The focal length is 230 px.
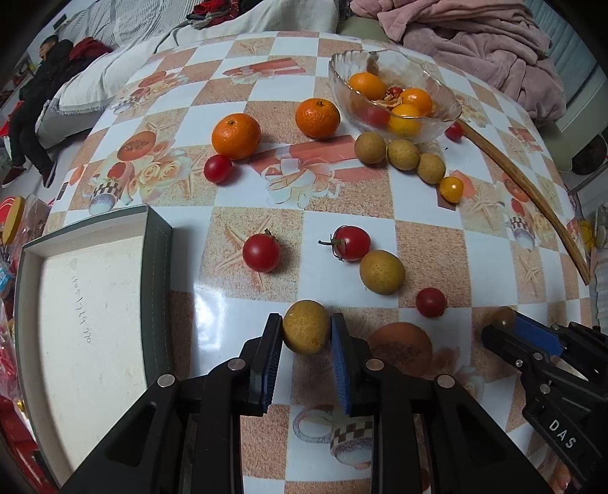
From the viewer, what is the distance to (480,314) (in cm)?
14.1

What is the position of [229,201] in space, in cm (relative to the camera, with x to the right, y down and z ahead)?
(-5.5, -4.2, 15.8)

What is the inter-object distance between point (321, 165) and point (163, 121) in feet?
0.597

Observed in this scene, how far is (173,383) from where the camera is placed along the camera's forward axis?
0.202 feet

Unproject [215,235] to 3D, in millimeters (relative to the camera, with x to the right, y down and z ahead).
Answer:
(-62, -16, 151)

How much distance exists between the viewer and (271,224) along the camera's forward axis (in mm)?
155

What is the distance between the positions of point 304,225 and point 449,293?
4.52 inches

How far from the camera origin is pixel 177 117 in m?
0.186

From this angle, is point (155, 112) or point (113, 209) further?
point (155, 112)

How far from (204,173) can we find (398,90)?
202 millimetres

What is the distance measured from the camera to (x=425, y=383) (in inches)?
2.71

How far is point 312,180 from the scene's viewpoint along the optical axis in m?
0.166

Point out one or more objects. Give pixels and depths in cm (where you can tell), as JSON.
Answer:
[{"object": "glass bowl", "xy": [435, 84]}, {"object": "tan longan", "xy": [306, 331], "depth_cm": 10.4}, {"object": "yellow tomato", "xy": [451, 188], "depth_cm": 15.5}]

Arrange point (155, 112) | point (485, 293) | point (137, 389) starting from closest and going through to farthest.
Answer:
point (137, 389), point (485, 293), point (155, 112)

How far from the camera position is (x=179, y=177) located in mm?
164

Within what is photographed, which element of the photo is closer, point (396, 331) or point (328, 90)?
point (396, 331)

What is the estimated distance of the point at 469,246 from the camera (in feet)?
0.516

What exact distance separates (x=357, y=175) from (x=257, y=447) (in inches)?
8.07
